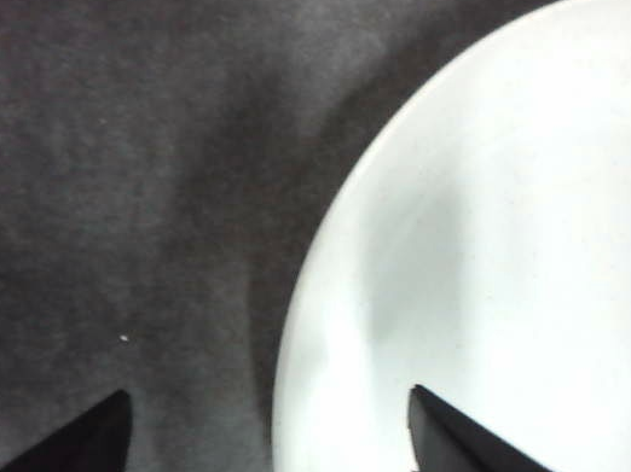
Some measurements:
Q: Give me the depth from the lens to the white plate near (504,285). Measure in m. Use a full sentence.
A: The white plate near (504,285) appears at a camera distance of 0.144 m.
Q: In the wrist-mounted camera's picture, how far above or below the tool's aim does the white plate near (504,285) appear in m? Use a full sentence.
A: On the wrist cam picture, the white plate near (504,285) is away from where the fingers aim, vertically, by 0.017 m up.
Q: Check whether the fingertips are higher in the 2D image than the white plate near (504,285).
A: No.
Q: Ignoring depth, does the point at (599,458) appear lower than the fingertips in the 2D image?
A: Yes.
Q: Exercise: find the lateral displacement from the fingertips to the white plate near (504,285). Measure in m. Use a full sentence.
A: The side-to-side move that centers the gripper on the white plate near (504,285) is 0.060 m to the right.
